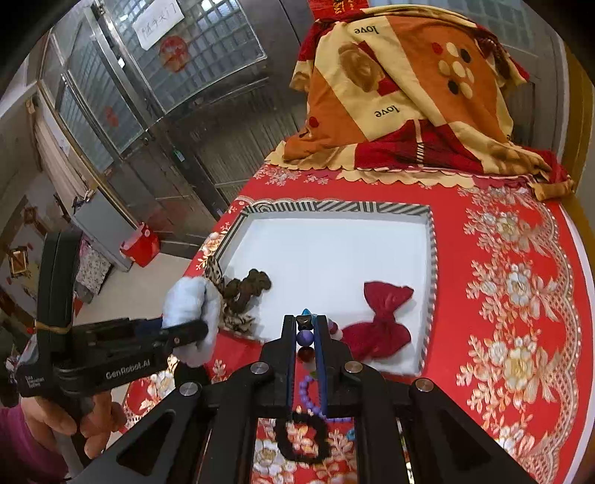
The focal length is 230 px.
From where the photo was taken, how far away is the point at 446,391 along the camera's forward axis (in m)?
0.180

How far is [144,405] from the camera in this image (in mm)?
277

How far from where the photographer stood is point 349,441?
0.185 m

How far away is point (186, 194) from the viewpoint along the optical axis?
1220 millimetres

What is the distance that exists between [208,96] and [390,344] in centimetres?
100.3

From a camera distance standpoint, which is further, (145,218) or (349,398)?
(145,218)

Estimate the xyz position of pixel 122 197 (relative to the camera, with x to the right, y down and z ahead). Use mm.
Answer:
(-1848, -695, 1791)

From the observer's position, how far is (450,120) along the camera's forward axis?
32.1 cm

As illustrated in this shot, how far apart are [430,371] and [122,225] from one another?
300.7cm

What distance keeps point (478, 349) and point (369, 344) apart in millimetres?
135

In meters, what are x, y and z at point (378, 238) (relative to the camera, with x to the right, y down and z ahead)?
(0.116, -0.038, 0.322)

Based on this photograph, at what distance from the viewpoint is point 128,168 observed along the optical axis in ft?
4.260

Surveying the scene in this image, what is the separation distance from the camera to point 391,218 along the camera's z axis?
326 mm

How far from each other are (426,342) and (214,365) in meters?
0.273

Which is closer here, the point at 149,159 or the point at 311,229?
the point at 311,229

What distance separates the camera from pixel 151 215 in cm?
182.5

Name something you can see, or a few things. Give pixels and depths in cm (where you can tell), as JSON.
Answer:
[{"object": "beaded bracelet", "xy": [305, 337]}, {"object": "striped-rim tray", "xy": [431, 261], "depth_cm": 24.7}, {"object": "scrunchie", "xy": [192, 317], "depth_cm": 18.6}]

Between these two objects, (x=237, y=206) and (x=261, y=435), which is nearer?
(x=261, y=435)
